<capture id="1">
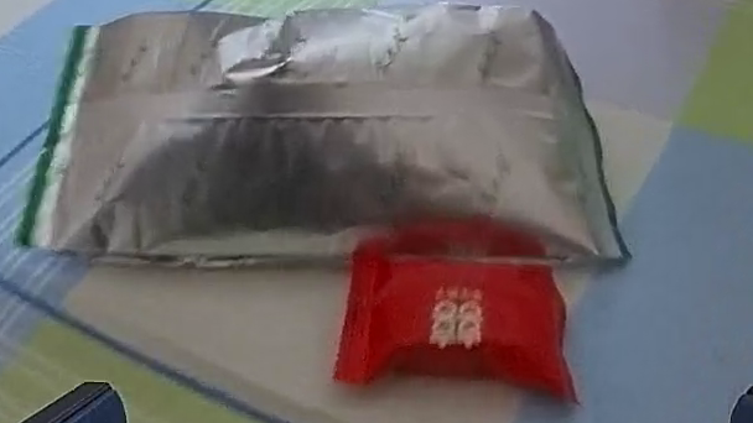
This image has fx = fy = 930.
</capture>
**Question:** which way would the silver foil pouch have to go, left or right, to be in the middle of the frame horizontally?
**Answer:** right

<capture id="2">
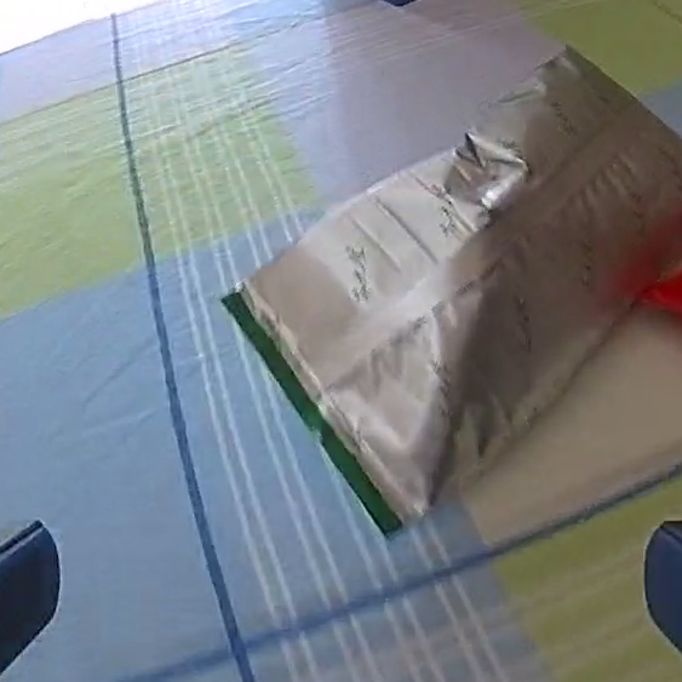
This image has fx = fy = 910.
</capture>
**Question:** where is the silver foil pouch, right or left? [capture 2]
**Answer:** right

